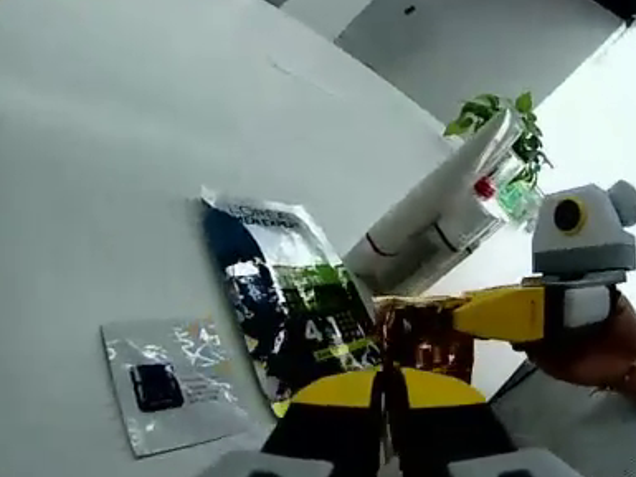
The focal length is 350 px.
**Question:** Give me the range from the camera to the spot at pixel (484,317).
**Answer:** 5.5 inches from the camera.

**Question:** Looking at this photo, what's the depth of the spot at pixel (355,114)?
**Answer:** Around 26.4 inches.

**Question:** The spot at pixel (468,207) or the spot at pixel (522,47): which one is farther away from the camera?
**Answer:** The more distant is the spot at pixel (522,47).

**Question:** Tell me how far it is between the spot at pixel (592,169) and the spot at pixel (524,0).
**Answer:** ~69.1 inches

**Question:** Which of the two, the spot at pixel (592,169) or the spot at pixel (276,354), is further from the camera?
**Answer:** I think the spot at pixel (592,169).

